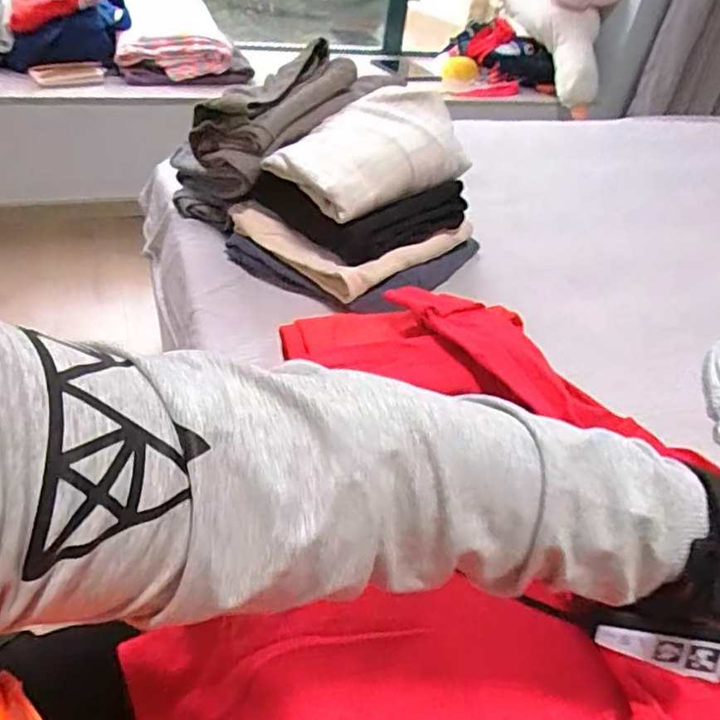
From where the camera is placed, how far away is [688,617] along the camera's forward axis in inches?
11.66

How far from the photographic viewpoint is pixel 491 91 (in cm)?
221.4

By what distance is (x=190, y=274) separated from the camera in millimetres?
674

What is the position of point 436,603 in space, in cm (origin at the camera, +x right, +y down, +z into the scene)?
(4.8, 15.4, 38.2)

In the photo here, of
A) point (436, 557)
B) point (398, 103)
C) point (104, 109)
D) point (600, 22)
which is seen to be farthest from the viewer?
point (600, 22)

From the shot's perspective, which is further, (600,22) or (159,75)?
(600,22)

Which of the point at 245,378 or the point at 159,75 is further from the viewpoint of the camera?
the point at 159,75

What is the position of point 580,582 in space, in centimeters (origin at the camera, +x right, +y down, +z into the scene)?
(9.7, 9.8, 26.8)

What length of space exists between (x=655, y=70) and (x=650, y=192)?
49.18 inches

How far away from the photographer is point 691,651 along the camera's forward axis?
29.7 cm

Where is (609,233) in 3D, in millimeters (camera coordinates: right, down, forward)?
(382, -195, 915)

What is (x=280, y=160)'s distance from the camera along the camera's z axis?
0.627 m

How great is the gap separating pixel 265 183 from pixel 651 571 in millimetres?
538

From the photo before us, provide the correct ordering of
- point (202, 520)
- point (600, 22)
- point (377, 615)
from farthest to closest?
point (600, 22)
point (377, 615)
point (202, 520)

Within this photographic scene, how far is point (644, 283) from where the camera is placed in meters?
0.802

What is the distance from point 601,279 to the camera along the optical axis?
787mm

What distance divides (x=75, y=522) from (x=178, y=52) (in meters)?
1.847

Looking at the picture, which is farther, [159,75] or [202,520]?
[159,75]

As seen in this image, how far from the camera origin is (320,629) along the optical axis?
0.363 m

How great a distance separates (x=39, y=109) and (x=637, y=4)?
190.7 cm

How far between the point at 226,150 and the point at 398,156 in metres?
0.202

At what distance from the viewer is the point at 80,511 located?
0.161 m

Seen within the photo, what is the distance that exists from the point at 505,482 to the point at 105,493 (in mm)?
151
